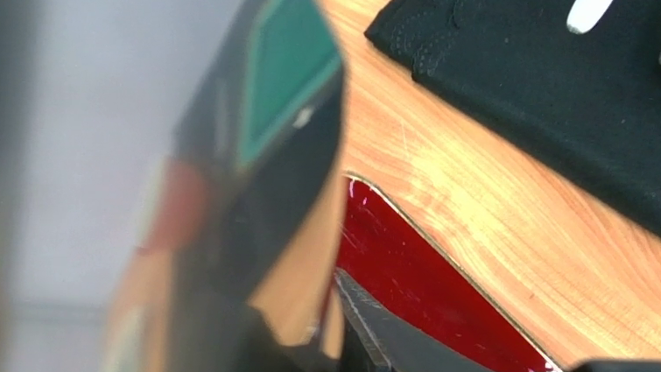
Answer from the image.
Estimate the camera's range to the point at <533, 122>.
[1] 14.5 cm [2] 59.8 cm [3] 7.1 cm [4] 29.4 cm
[4]

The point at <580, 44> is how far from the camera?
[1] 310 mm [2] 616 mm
[1]

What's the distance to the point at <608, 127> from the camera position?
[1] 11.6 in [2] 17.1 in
[1]

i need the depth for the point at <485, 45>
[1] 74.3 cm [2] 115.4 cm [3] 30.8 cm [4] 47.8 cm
[3]

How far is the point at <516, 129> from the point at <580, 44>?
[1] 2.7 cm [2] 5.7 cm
[2]

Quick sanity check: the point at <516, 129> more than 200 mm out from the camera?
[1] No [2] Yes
[2]

